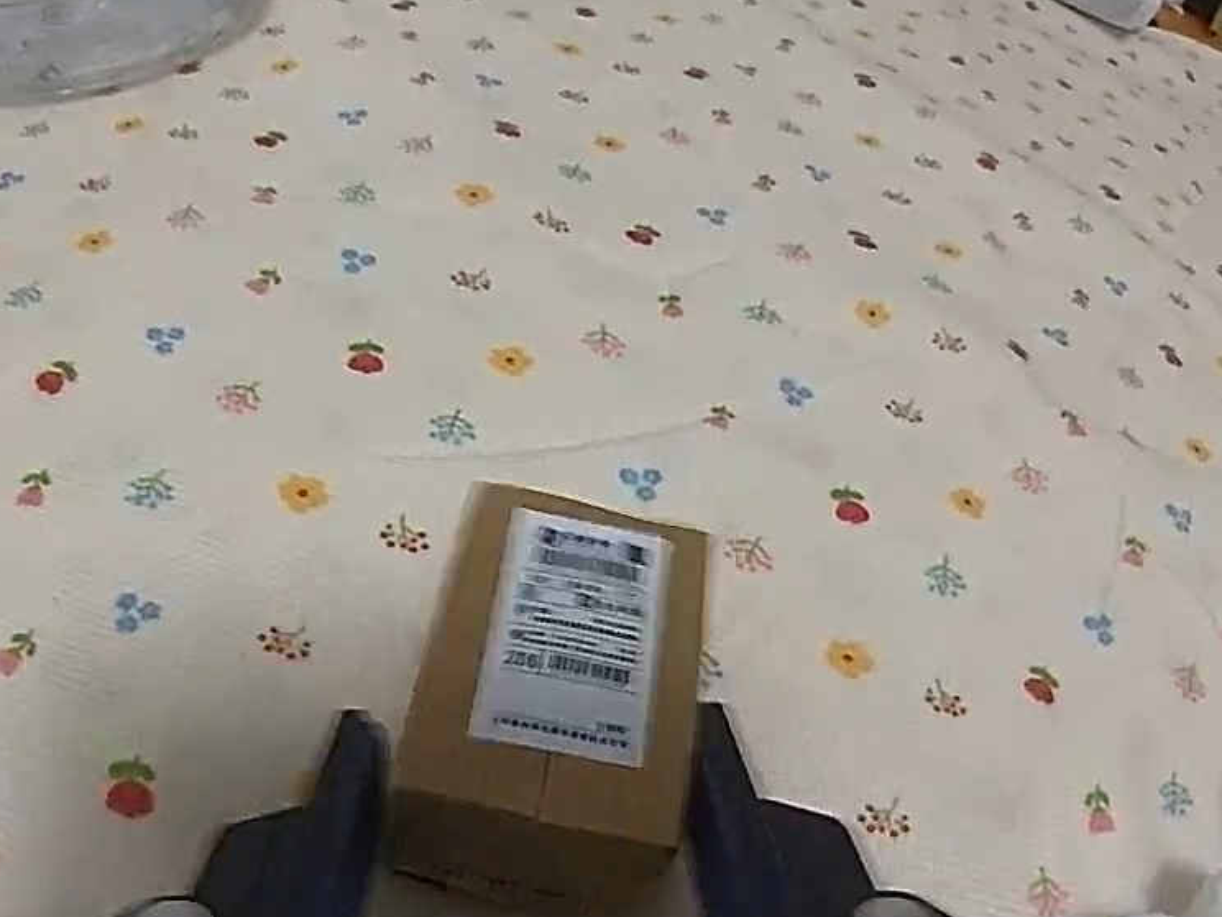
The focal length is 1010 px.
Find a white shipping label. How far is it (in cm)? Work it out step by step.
Pixel: (575, 620)
Opposite edges: (492, 622), (655, 651)
Size in pixels = sqrt((655 - 492)^2 + (651 - 622)^2) = 166 px
Physical size ≈ 1.9 cm
Distance from the camera = focal length * physical size / size in pixels = 1010 * 1.9 / 166 = 11.6 cm
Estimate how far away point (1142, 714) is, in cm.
14.8
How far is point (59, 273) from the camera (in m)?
0.182
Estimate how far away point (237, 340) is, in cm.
17.6
